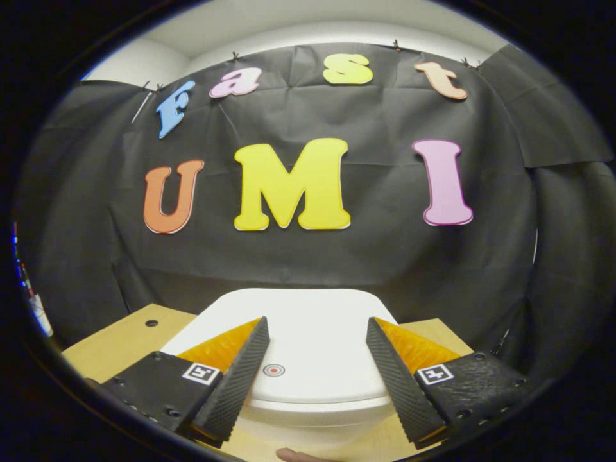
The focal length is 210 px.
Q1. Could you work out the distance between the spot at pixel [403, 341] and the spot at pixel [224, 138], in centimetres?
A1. 76 centimetres

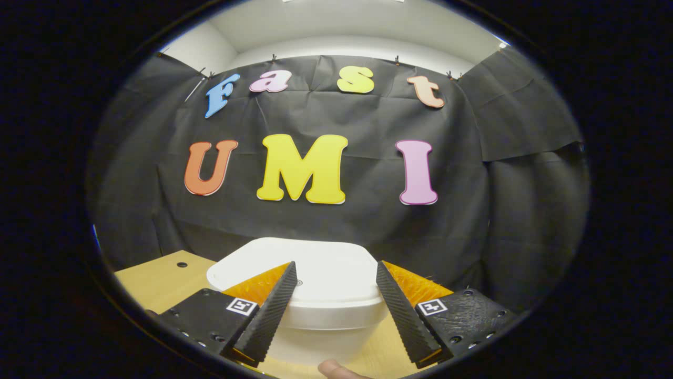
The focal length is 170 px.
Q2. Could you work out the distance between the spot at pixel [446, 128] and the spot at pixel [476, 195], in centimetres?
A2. 38 centimetres

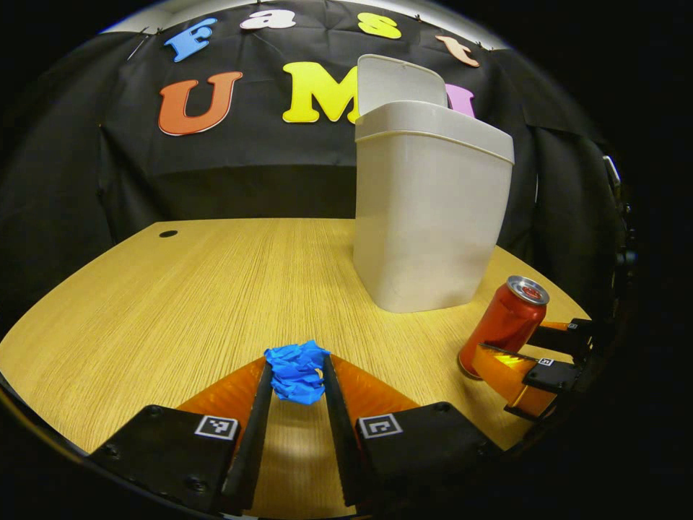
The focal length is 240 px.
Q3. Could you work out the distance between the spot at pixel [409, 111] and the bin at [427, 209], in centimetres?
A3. 11 centimetres

